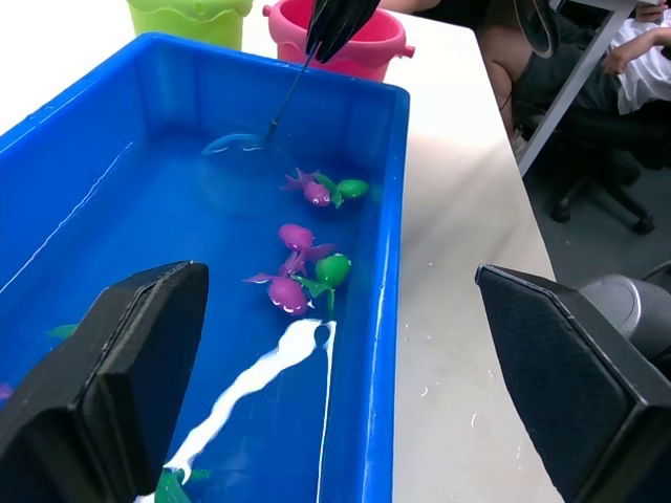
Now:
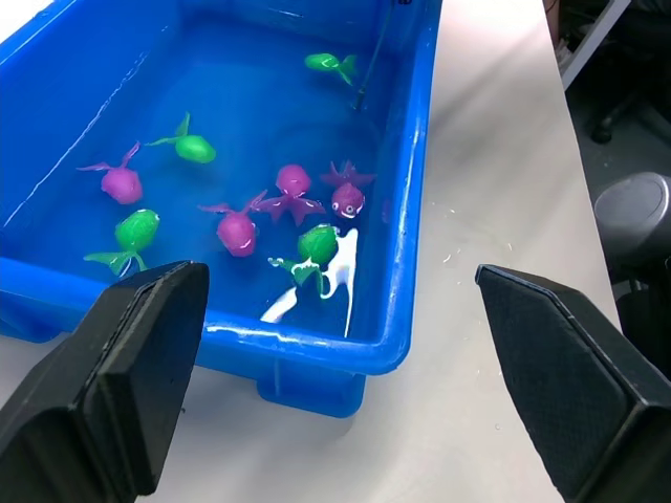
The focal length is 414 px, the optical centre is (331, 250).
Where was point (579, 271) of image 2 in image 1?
hidden
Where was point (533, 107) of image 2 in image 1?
[493, 203]
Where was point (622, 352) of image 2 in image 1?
on the gripper
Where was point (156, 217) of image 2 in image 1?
hidden
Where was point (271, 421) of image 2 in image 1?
out of view
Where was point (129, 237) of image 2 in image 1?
hidden
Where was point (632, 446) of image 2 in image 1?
on the gripper
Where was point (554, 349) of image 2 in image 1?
on the gripper
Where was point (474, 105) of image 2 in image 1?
[438, 201]
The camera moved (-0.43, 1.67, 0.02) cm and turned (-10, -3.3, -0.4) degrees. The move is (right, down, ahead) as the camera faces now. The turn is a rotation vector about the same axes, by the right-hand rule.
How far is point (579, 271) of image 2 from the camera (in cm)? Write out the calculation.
In image 1: hidden, so can't triangulate
Depth by eye ≈ 24.4 cm
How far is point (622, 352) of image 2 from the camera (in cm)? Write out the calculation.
In image 1: it moves with the camera, so can't triangulate
Depth by eye ≈ 6.1 cm
